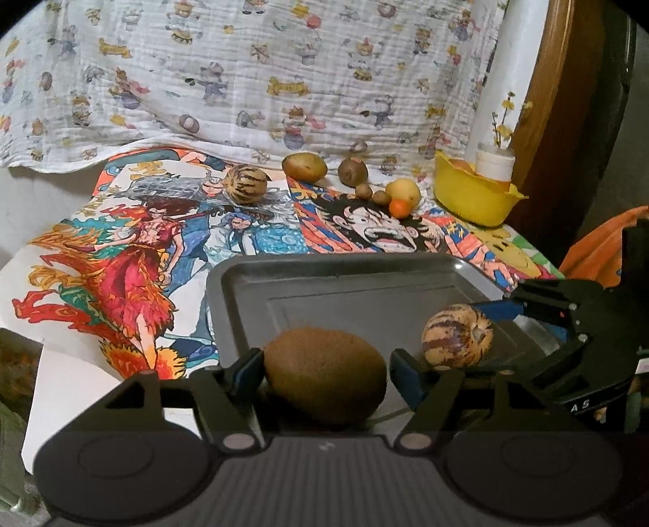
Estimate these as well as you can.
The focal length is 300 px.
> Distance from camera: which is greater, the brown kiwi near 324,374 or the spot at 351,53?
the spot at 351,53
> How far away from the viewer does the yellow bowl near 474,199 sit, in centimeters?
51.4 centimeters
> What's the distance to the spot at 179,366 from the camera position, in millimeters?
165 millimeters
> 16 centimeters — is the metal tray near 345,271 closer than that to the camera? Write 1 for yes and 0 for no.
0
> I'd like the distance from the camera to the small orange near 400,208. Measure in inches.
17.7 inches
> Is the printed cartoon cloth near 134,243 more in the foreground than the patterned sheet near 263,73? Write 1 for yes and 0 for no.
1
